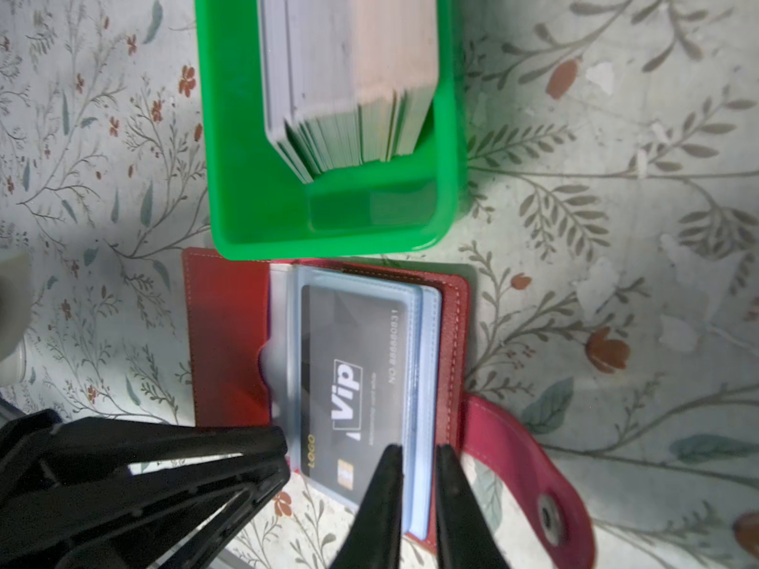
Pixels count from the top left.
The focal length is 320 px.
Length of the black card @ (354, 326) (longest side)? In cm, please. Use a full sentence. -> Lengthwise, the black card @ (354, 326) comes in at around 8 cm.
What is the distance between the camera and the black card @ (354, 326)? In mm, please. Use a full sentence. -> Along the camera's viewing axis, the black card @ (354, 326) is 129 mm out.
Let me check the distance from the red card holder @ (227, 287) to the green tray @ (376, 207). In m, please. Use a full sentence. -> In the real scene, the red card holder @ (227, 287) and the green tray @ (376, 207) are separated by 0.09 m, point to point.
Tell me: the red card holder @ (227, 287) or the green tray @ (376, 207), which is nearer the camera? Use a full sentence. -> Out of the red card holder @ (227, 287) and the green tray @ (376, 207), closest to the camera is the green tray.
